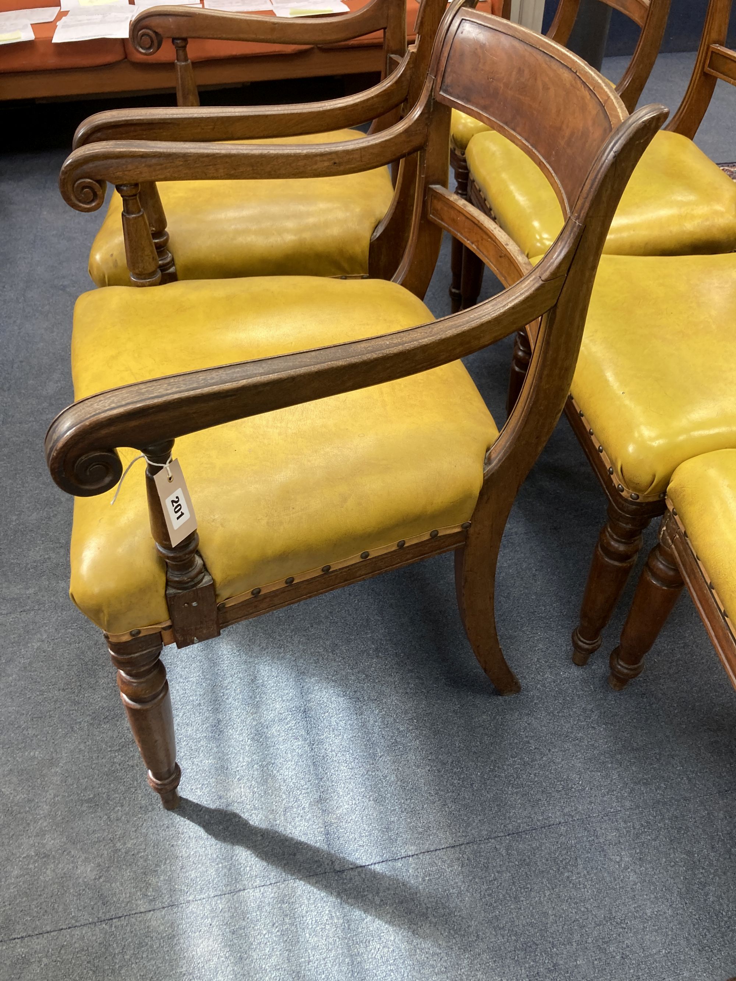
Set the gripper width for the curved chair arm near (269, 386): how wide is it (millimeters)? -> Probably around 45 millimeters.
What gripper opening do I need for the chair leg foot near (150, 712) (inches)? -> Around 1.8 inches across.
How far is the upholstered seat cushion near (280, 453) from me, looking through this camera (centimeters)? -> It's roughly 119.0 centimeters from the lens.
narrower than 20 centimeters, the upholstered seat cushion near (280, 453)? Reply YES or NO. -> NO
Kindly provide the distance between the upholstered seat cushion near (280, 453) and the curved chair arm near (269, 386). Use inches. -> I'd say 7.3 inches.
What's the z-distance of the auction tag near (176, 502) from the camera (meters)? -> Close to 1.057 meters.
